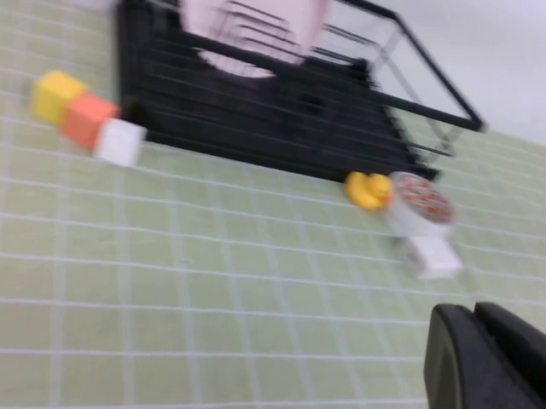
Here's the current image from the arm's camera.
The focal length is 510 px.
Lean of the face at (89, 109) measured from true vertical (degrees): 85°
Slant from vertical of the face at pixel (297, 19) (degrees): 8°
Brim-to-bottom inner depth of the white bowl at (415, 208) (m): 0.023 meters
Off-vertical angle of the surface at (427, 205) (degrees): 59°
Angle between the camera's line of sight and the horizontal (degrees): 37°
